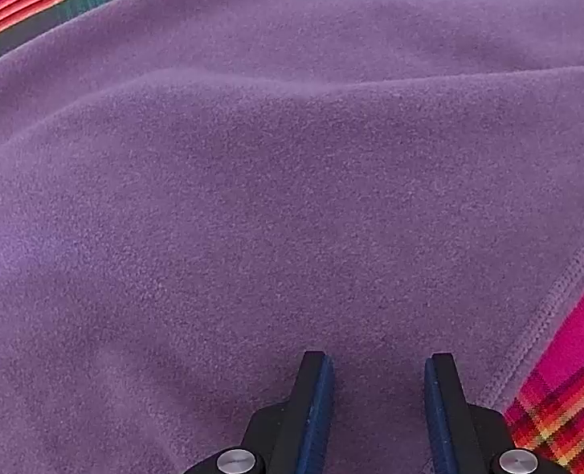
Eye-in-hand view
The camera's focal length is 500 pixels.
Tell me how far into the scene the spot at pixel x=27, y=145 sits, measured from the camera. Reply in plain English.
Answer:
It's roughly 0.153 m from the lens.
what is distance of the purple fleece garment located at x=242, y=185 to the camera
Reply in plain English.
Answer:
Roughly 0.143 m.
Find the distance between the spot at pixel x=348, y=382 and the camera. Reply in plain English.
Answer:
Maybe 0.121 m.
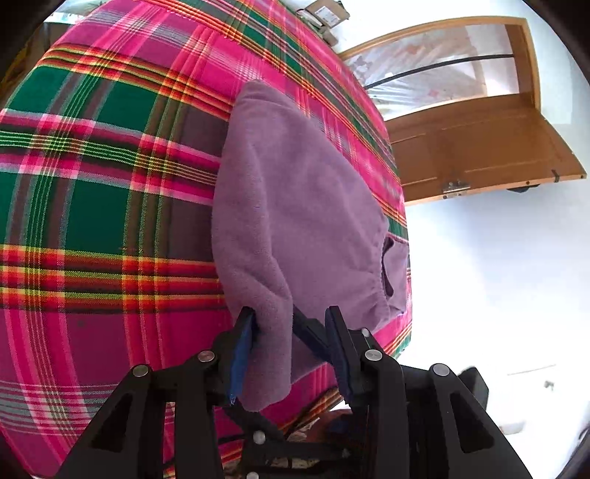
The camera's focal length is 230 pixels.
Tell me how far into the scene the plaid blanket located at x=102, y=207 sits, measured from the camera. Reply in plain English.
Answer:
It's roughly 0.085 m from the lens.
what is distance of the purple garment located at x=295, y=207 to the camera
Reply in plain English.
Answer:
Roughly 0.171 m.
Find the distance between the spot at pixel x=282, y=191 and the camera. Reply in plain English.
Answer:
Maybe 0.161 m.
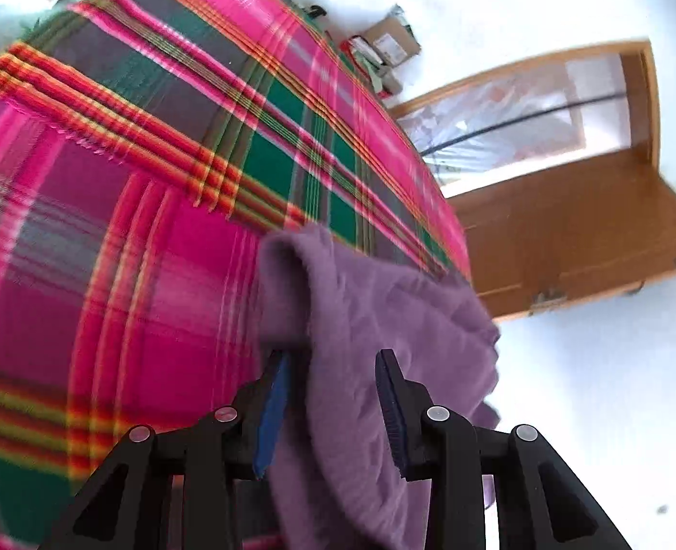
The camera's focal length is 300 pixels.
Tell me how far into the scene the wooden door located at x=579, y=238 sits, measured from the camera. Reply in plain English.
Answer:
It's roughly 1.089 m from the lens.
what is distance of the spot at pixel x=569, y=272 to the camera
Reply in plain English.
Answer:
Roughly 1.040 m.
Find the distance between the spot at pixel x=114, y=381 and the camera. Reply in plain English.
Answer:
Maybe 0.074 m.
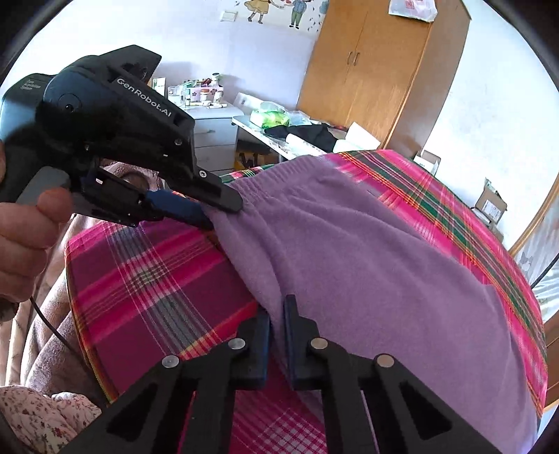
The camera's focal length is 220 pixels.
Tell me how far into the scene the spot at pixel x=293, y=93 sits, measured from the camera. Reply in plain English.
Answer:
It's roughly 1.317 m from the lens.
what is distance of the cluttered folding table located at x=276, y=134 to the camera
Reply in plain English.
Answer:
Roughly 0.675 m.
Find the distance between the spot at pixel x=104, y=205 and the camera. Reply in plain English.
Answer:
Maybe 0.116 m.
